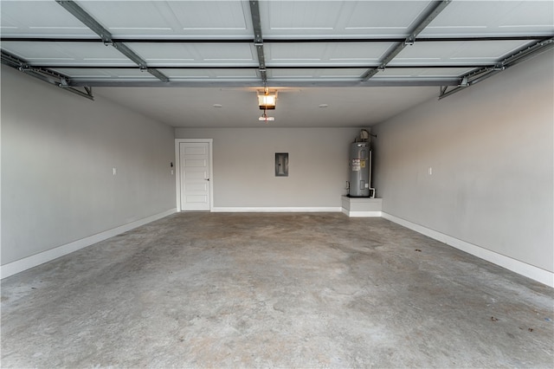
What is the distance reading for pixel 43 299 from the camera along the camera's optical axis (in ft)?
7.52

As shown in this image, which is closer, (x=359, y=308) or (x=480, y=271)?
(x=359, y=308)

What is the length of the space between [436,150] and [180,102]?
4.76 metres

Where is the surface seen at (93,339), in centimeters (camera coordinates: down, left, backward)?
(111, 131, -173)

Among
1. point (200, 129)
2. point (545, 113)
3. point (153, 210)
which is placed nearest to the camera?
point (545, 113)

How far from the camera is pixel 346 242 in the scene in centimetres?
416

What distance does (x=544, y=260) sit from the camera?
102 inches

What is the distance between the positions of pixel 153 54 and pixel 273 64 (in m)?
1.31

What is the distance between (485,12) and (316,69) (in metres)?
1.59

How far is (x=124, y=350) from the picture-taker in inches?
63.8

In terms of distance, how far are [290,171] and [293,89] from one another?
366cm

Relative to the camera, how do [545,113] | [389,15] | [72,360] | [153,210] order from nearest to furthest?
[72,360] → [389,15] → [545,113] → [153,210]

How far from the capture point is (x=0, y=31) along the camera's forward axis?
84.6 inches

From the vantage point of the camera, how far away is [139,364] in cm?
150

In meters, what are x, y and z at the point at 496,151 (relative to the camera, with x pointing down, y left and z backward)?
(-0.44, -2.87, -3.16)

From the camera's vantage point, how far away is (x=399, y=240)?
429 cm

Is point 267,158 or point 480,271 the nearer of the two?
point 480,271

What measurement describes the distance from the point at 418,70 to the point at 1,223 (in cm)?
525

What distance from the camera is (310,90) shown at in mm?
3848

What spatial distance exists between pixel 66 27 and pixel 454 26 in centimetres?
339

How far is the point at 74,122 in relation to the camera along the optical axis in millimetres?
3697

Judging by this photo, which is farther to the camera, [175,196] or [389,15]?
[175,196]

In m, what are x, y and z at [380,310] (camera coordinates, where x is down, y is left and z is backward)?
(1.09, -0.90, -2.09)
